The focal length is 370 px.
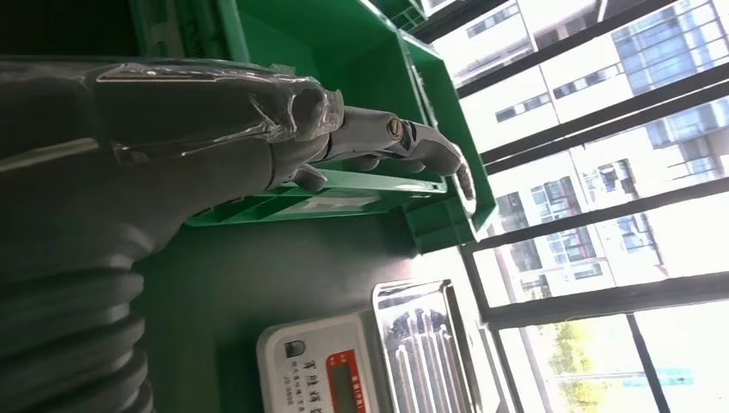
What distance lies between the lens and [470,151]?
0.722m
